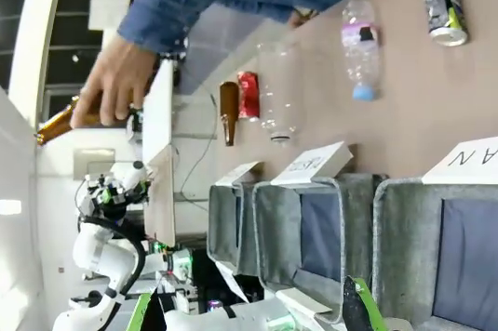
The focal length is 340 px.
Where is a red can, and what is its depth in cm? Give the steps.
Pixel: (248, 78)
Edge pixels: (247, 71), (249, 119)
Apparent size = √((249 - 247)² + (119 - 71)²) = 48 px
Physical size ≈ 12.9 cm
Depth = focal length · physical size / apparent size = 340 · 12.9 / 48 = 91.4 cm
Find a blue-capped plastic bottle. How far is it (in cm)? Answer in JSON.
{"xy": [359, 29], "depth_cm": 48.7}
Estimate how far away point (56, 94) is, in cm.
441.9
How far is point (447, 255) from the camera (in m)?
0.39
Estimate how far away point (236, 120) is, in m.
1.01
